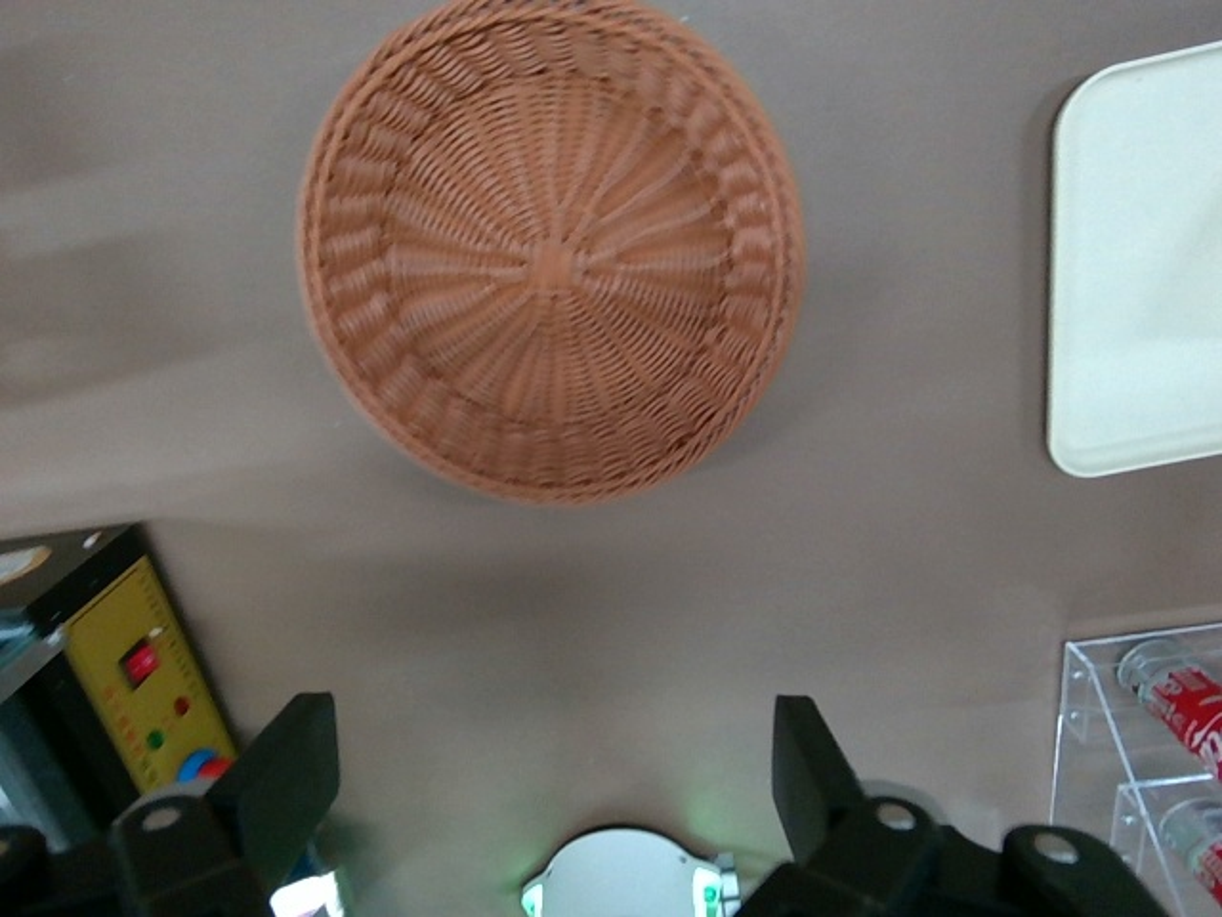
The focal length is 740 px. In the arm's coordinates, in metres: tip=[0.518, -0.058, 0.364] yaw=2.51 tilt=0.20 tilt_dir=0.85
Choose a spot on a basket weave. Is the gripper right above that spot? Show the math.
Basket weave: at (554, 258)
Going straight down, the gripper lands at: (603, 355)
Gap right in the image ≈ -0.030 m
Gap up in the image ≈ 0.063 m
Image right, in the arm's axes = (cos(yaw), sin(yaw)) = (cos(2.51), sin(2.51)) = (-0.807, 0.590)
Image up, in the arm's axes = (-sin(yaw), cos(yaw)) = (-0.590, -0.807)
Move = gap right * image right + gap up * image up = -0.030 * (-0.807, 0.590) + 0.063 * (-0.590, -0.807) = (-0.013, -0.069) m
Goal = tip + move = (0.518, -0.058) + (-0.013, -0.069) = (0.505, -0.127) m
Distance to move = sqrt((-0.013)^2 + (-0.069)^2) = 0.070 m
Lined up (within 0.02 m)? 0.070 >= 0.02, so no
